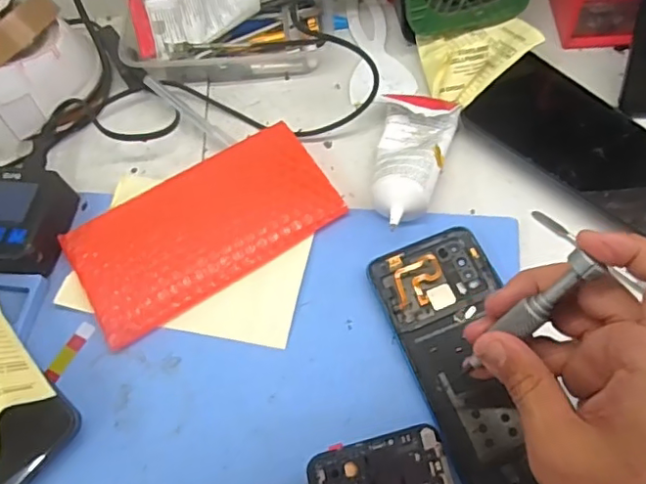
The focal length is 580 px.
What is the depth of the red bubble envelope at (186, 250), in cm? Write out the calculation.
Endpoints: (86, 296), (321, 169)
True size ≈ 18.1 cm
Apparent size = √((321 - 86)² + (296 - 169)²) = 267 px
Distance from the camera = focal length · true size / apparent size = 580 · 18.1 / 267 = 39.3 cm
